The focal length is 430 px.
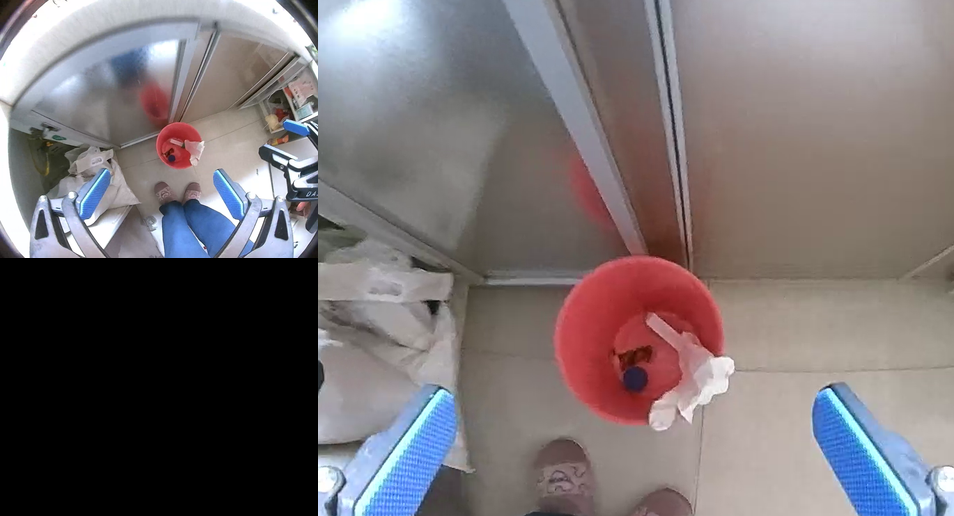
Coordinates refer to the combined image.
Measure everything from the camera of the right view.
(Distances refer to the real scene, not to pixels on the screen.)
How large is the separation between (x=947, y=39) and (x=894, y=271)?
56.6cm

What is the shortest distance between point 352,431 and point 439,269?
0.302m

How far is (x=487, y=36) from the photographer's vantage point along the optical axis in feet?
0.611

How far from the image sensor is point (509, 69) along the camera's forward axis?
21.4 cm

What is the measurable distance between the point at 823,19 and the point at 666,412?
0.423m

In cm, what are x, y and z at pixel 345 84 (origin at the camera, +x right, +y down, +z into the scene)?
(-18.5, -11.1, 20.8)

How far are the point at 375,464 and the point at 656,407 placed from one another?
429 mm

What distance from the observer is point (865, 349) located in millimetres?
658

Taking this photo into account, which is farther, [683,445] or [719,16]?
[683,445]

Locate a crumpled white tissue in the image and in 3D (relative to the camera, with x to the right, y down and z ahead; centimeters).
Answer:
(693, 389), at (6.6, 15.3, 47.3)

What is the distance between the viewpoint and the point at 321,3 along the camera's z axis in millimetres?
135

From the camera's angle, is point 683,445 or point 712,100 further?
point 683,445

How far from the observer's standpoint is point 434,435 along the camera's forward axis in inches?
3.49

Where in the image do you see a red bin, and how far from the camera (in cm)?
[585,333], 58.0 cm

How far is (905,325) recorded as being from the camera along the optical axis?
0.658 metres

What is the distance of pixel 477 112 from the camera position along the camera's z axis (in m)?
0.257

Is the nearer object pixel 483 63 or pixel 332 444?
pixel 483 63

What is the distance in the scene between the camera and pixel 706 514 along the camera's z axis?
61.6 cm

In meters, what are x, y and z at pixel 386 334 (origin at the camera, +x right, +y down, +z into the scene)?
(-0.397, 0.121, 0.582)

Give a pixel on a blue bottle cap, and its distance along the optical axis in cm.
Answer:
[635, 379], 66.5 cm
